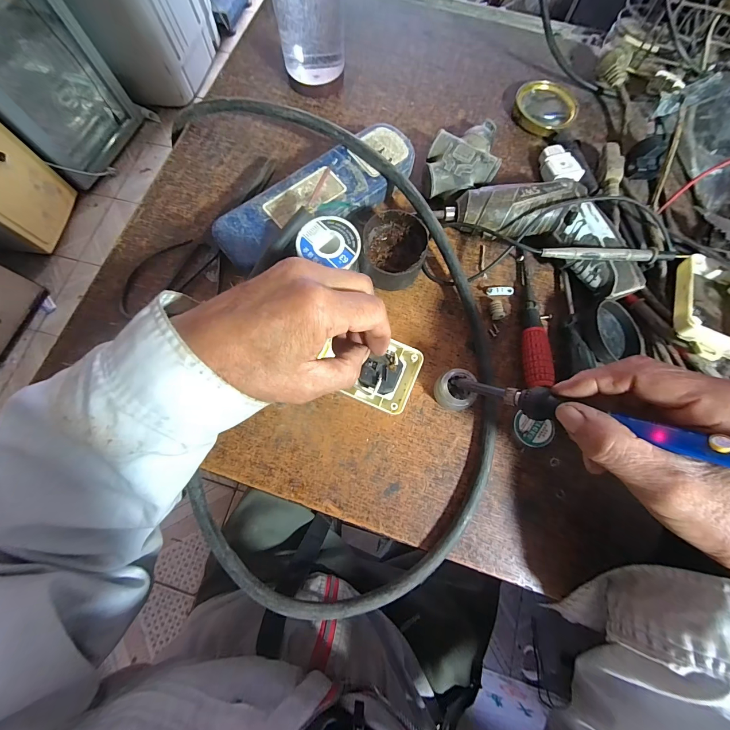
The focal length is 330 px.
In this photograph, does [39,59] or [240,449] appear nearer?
[240,449]

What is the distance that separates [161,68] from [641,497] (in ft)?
6.060

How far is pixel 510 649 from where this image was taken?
0.925 meters

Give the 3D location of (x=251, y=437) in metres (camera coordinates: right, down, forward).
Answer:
(-0.096, 0.061, 0.277)

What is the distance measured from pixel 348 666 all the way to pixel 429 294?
41.2cm

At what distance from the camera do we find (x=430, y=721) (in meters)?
0.414

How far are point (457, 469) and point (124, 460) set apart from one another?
23.3 cm

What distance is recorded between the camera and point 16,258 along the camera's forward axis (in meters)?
1.130

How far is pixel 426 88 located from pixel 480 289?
10.04 inches

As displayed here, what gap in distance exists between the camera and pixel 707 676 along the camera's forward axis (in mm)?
174

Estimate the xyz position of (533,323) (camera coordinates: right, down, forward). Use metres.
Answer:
(0.151, -0.037, 0.292)

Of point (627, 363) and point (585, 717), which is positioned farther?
point (585, 717)

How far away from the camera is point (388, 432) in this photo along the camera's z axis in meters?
0.281

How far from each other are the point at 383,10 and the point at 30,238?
4.313 ft

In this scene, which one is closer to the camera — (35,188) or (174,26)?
(35,188)

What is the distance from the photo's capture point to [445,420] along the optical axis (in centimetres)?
28.3

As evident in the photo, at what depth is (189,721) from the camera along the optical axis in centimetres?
20.5

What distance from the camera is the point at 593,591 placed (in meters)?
0.241

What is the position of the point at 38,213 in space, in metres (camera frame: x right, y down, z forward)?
(-1.098, -0.508, 1.098)

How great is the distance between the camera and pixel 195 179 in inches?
13.28

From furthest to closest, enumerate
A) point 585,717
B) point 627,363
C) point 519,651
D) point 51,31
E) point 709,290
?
1. point 51,31
2. point 519,651
3. point 709,290
4. point 585,717
5. point 627,363

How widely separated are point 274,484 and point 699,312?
1.309ft

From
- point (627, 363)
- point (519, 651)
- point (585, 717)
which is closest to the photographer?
point (627, 363)
